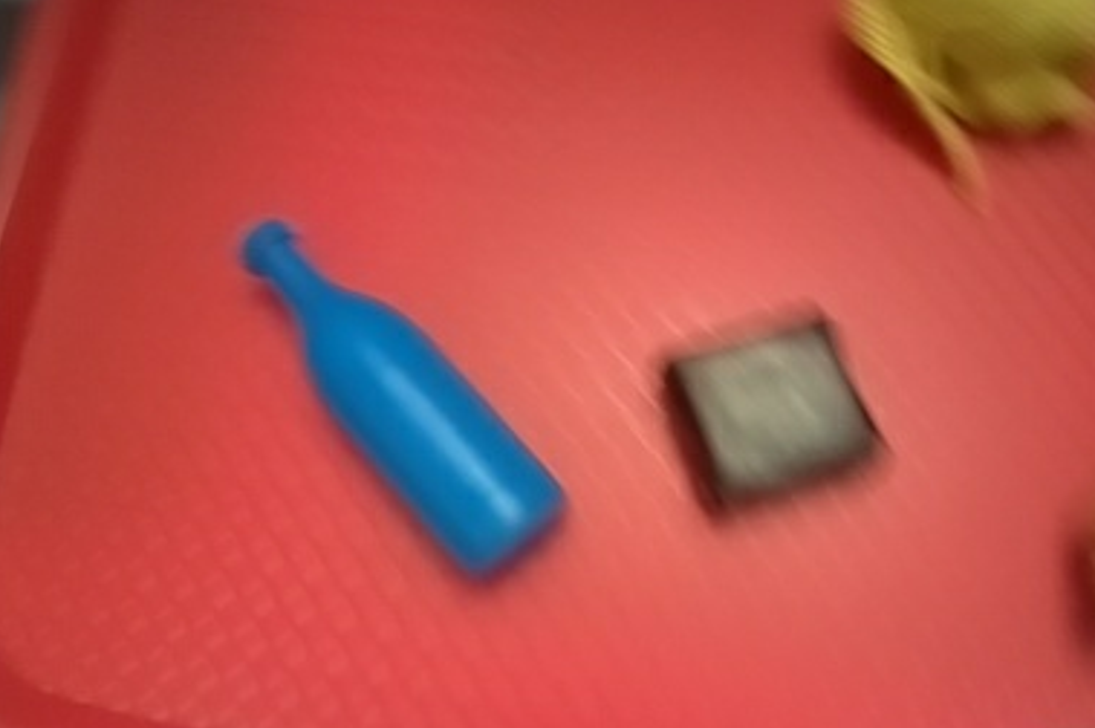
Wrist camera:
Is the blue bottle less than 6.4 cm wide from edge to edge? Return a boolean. True
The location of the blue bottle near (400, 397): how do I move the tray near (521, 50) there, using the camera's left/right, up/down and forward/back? Left 3.1 cm; down 11.7 cm; back 3.7 cm
